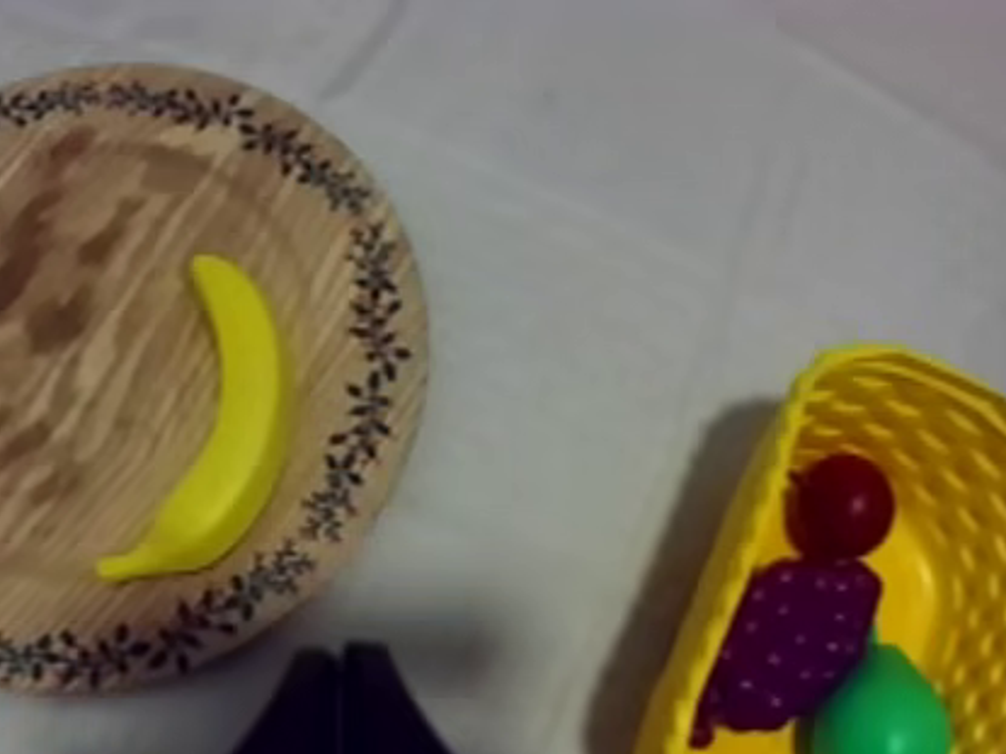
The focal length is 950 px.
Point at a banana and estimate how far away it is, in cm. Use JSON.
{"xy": [216, 500], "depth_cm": 34.9}
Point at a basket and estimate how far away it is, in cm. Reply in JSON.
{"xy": [990, 561], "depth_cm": 36.9}
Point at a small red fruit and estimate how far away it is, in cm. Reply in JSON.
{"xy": [844, 507], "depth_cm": 36.8}
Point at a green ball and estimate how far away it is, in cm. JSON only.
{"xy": [883, 738], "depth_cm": 32.8}
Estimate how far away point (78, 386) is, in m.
0.39
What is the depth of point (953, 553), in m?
0.39
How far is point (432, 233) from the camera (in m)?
0.43
